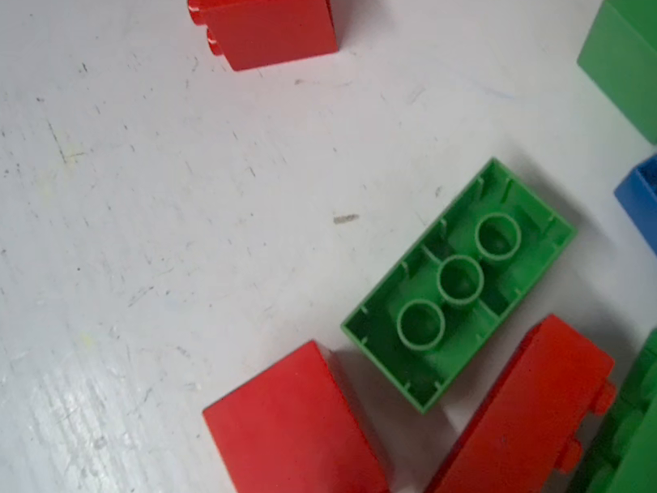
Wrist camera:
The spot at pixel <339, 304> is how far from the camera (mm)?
174 millimeters

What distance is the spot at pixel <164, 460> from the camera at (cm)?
17.2 centimeters

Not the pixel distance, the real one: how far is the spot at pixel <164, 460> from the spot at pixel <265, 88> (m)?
0.117 meters

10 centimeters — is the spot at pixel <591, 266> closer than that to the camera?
no

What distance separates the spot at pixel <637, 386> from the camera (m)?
0.145 meters

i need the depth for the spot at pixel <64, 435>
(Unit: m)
0.180 meters

